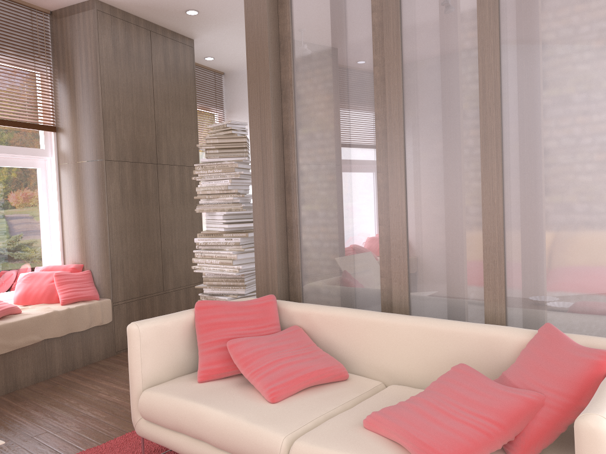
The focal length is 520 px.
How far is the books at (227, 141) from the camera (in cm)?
463.6
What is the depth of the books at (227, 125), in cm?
462.2
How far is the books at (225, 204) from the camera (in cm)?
469.2
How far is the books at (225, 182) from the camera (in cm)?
466.1
